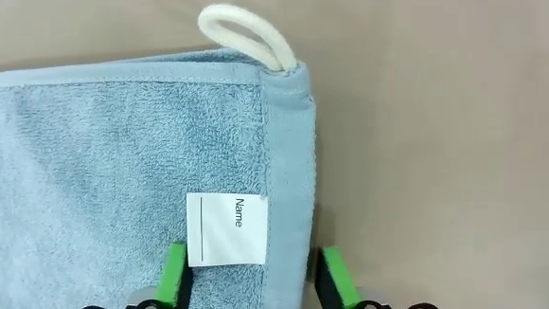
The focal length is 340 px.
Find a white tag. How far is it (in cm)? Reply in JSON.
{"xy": [225, 223], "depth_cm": 13.9}
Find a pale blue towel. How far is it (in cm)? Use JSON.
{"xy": [72, 164], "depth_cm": 14.7}
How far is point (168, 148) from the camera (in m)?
0.139
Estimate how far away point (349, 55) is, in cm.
12.9
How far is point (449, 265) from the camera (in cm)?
14.6
